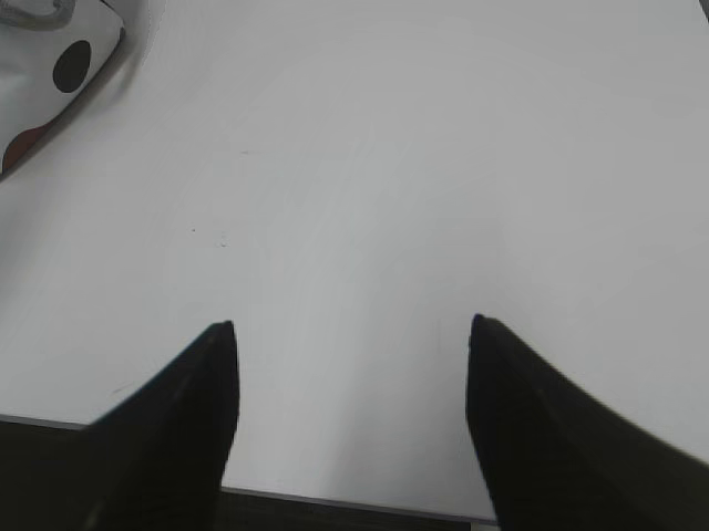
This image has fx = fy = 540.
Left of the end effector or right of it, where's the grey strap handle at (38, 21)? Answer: In the photo, the grey strap handle at (38, 21) is found to the left of the gripper.
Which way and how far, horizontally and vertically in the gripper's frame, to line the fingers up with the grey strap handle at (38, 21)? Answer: The alignment correction needed for the grey strap handle at (38, 21) in the tool frame is 22.2 cm to the left and 5.7 cm up.
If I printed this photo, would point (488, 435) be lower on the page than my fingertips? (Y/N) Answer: Y.
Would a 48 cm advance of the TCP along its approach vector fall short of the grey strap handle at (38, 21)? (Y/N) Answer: N
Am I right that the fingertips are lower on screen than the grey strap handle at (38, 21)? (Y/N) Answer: Y.
